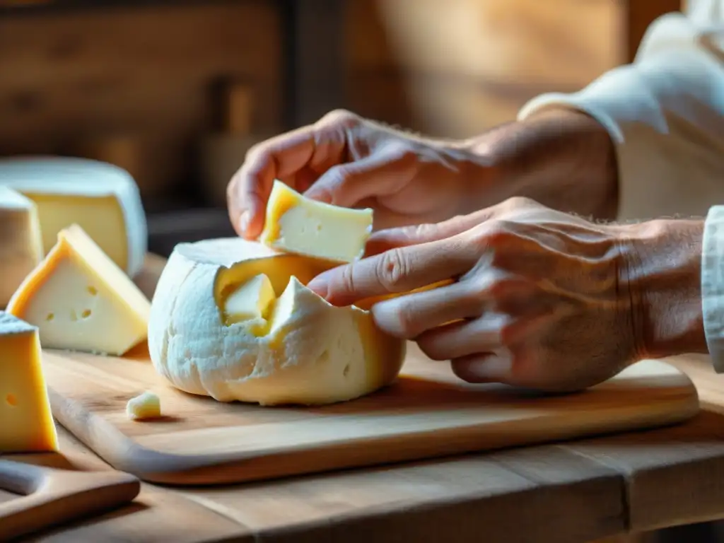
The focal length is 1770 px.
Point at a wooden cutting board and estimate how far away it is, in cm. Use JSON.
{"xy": [342, 425], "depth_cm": 91.6}
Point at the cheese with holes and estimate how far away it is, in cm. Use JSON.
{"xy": [268, 334], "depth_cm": 95.0}
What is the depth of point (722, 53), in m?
1.252
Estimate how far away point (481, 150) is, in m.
1.212
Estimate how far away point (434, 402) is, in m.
0.960
